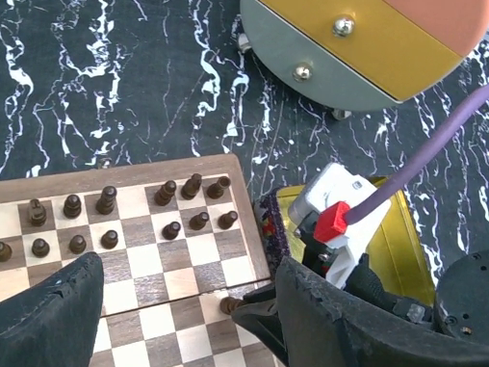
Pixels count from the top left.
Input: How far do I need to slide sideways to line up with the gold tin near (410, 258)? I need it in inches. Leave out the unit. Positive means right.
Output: 10.0
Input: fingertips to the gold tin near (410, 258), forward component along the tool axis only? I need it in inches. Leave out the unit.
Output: 7.4
